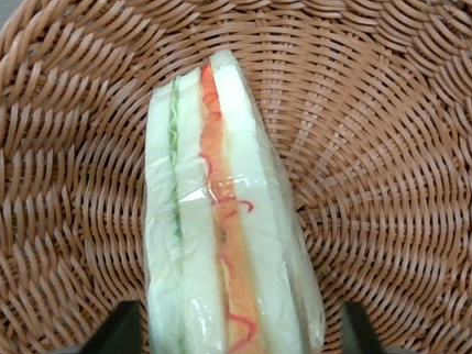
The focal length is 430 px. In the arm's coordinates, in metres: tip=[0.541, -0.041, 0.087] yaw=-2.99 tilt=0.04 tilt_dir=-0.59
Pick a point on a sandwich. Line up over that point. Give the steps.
Sandwich: at (223, 262)
Where the gripper would land: (244, 316)
Offset right in the image ~ -0.005 m
Offset up in the image ~ 0.028 m
Image right, in the arm's axes = (cos(yaw), sin(yaw)) = (cos(-2.99), sin(-2.99)) = (-0.989, -0.151)
Image up, in the arm's axes = (-sin(yaw), cos(yaw)) = (0.151, -0.989)
Move = offset right * image right + offset up * image up = -0.005 * (-0.989, -0.151) + 0.028 * (0.151, -0.989) = (0.009, -0.027) m
Target = tip + move = (0.541, -0.041) + (0.009, -0.027) = (0.550, -0.068) m
Length of the move = sqrt(0.009**2 + (-0.027)**2) = 0.028 m
Lined up already (within 0.02 m)? 0.028 >= 0.02, so no
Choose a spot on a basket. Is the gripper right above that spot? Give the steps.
Basket: at (438, 175)
Where the gripper would land: (244, 316)
Offset right in the image ~ 0.096 m
Offset up in the image ~ 0.045 m
Image right, in the arm's axes = (cos(yaw), sin(yaw)) = (cos(-2.99), sin(-2.99)) = (-0.989, -0.151)
Image up, in the arm's axes = (-sin(yaw), cos(yaw)) = (0.151, -0.989)
Move = offset right * image right + offset up * image up = 0.096 * (-0.989, -0.151) + 0.045 * (0.151, -0.989) = (-0.088, -0.059) m
Target = tip + move = (0.541, -0.041) + (-0.088, -0.059) = (0.453, -0.100) m
Length of the move = sqrt((-0.088)**2 + (-0.059)**2) = 0.106 m
Lined up (within 0.02 m)? 0.106 >= 0.02, so no
